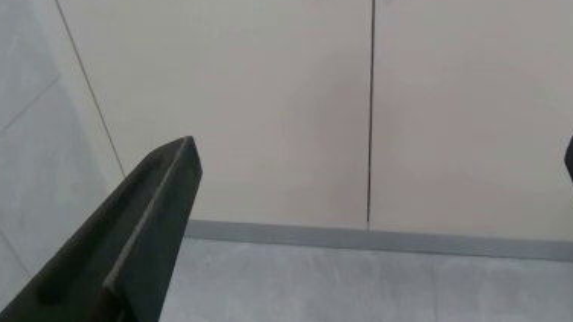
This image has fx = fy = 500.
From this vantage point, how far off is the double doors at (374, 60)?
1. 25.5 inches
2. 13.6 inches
1
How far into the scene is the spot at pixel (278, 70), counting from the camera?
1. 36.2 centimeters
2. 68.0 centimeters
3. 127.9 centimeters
2
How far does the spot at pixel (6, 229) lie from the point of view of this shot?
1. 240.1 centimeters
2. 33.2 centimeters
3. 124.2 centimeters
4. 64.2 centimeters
4
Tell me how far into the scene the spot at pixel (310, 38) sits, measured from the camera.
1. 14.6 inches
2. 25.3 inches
2
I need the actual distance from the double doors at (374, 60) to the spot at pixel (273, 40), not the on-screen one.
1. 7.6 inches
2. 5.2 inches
2
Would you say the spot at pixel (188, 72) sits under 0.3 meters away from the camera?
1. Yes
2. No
2
